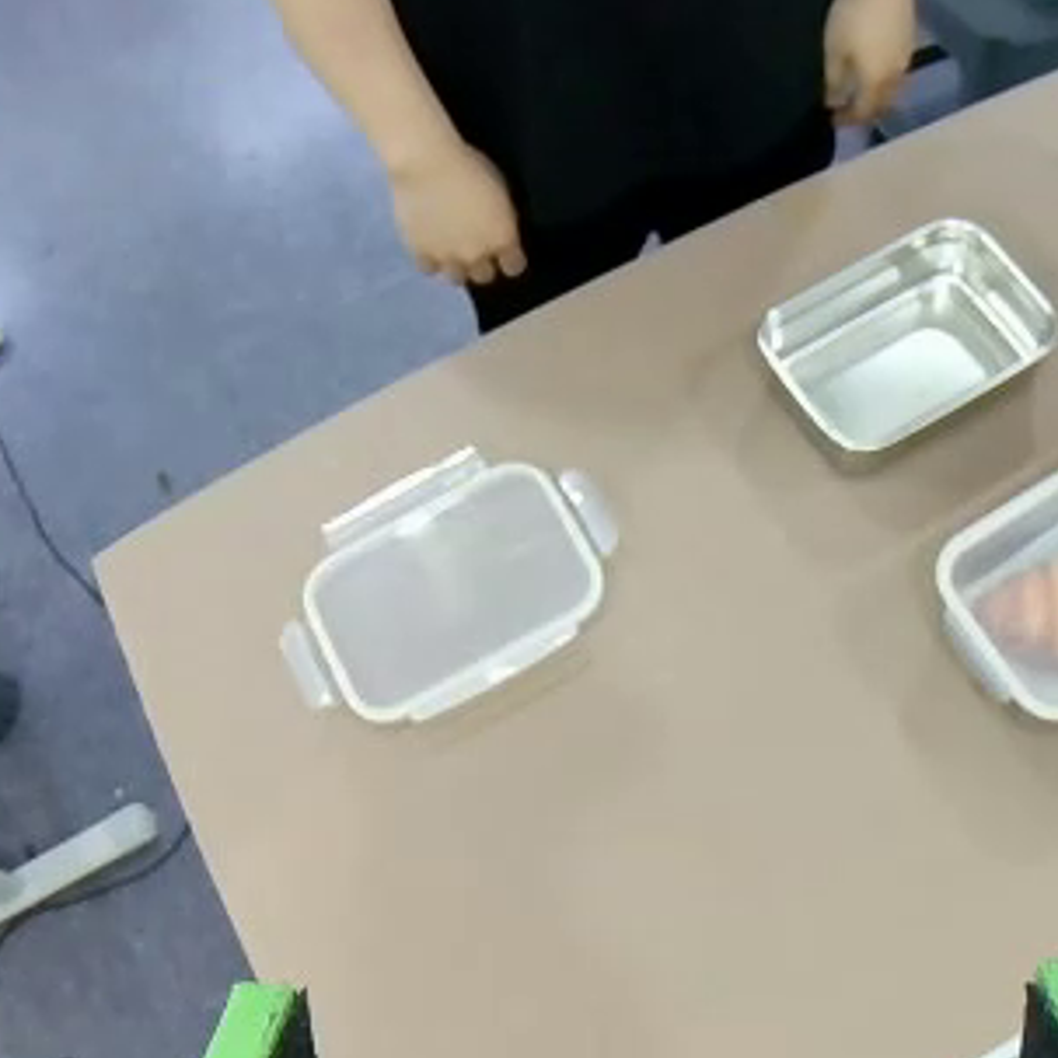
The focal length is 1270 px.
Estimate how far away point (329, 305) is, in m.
2.013
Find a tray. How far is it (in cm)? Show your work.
Location: (878, 354)
Opposite edges: (863, 259), (952, 409)
Size in the image = √((952 − 863)² + (409 − 259)²) = 174 px
Actual size ≈ 12.1 cm
Distance from the camera = focal length × actual size / size in the image = 1270 × 12.1 / 174 = 88.3 cm
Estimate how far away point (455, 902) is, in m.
0.764
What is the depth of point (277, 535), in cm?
85.5
